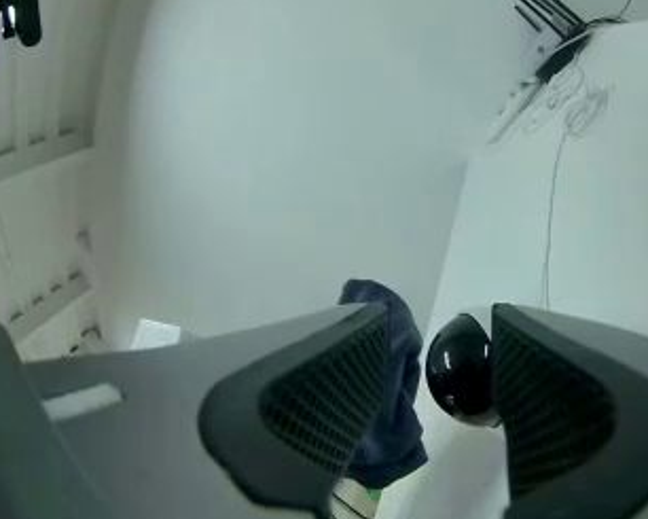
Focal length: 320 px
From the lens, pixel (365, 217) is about 134.3 centimeters away.
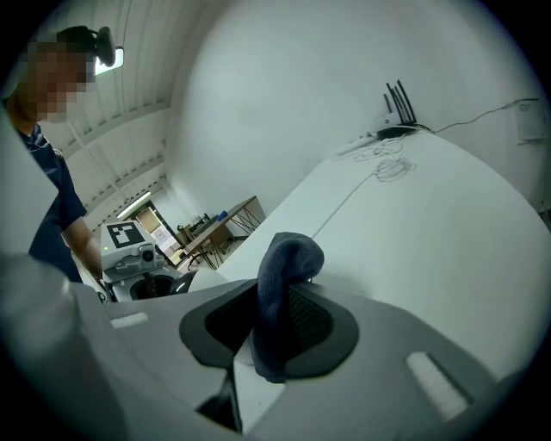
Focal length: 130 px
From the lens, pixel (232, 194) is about 175.2 centimeters away.
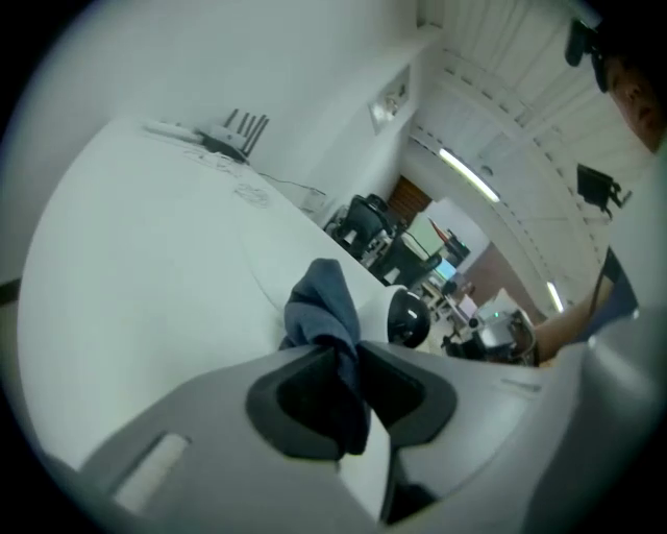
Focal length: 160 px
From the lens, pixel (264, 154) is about 71.6 centimeters away.
